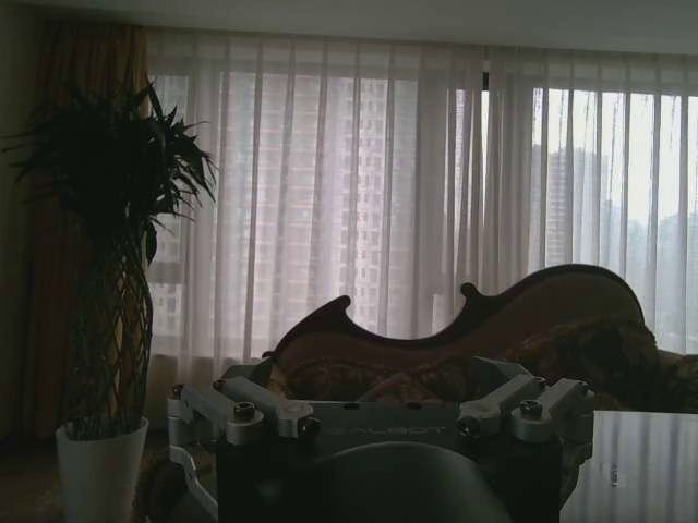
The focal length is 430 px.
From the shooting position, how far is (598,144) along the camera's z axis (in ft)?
8.240

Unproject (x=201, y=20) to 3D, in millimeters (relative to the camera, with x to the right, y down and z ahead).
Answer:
(-763, -1272, 2197)

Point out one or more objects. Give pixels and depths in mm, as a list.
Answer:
- curtains (360, 185): 2449 mm
- potted plant (104, 328): 1695 mm

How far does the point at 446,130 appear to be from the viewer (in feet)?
8.126

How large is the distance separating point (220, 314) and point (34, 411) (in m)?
1.051

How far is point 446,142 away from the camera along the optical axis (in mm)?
2476

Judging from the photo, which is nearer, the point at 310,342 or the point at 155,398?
the point at 310,342

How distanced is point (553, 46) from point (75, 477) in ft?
9.809

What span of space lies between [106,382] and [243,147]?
1.406 metres

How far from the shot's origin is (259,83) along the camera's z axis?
2.429 metres

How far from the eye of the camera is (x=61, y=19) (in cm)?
224.8

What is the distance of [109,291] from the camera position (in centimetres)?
168.7

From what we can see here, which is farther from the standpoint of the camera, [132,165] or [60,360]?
[60,360]

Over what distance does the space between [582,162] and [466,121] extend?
73.7cm

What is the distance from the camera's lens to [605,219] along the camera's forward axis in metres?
2.511

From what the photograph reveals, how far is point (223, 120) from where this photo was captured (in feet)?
7.991

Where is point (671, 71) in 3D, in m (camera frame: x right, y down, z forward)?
(1.910, -1.159, 2.521)
